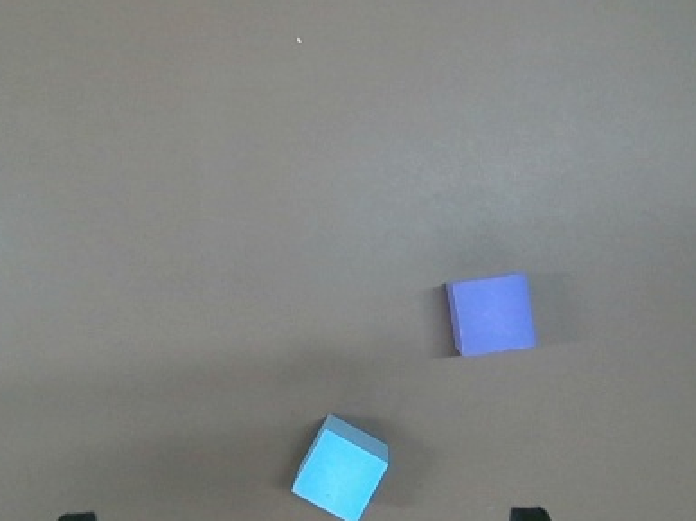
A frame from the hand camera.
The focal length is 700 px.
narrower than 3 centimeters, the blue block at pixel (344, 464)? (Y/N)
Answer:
N
